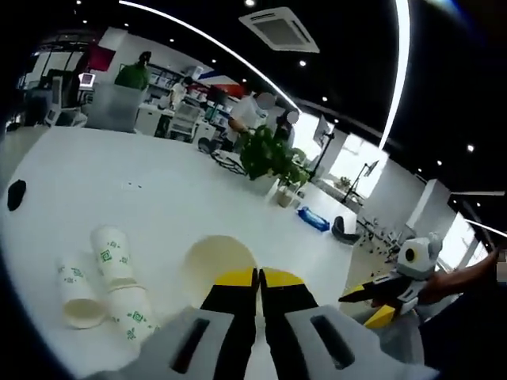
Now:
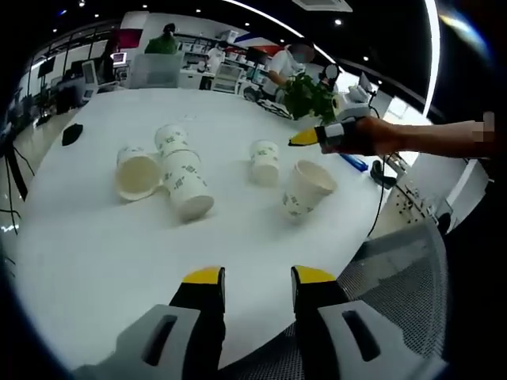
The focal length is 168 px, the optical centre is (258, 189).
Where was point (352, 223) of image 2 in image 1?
hidden
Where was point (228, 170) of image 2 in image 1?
[179, 278]
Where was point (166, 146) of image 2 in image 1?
[104, 265]
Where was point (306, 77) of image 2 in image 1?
[267, 130]
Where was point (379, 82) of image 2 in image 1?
[336, 121]
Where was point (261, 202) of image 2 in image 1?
hidden
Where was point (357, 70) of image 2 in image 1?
[316, 111]
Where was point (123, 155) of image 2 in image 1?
[62, 284]
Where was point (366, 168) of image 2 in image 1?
[327, 227]
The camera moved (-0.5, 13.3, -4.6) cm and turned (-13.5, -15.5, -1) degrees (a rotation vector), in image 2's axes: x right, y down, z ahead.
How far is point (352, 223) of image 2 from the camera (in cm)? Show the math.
In image 1: hidden, so can't triangulate
Depth by eye ≈ 36.0 cm
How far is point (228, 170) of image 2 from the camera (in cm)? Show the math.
In image 1: (179, 278)
Lens distortion: too large to triangulate
Depth by eye ≈ 35.1 cm
